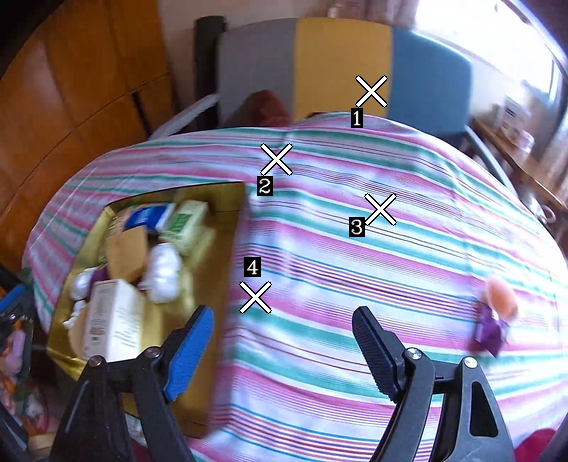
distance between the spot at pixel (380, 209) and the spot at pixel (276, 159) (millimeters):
204
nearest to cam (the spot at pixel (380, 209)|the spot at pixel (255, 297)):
spot at pixel (255, 297)
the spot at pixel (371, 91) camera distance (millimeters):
628
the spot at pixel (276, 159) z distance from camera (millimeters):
379
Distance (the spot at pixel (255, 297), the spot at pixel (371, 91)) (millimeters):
853
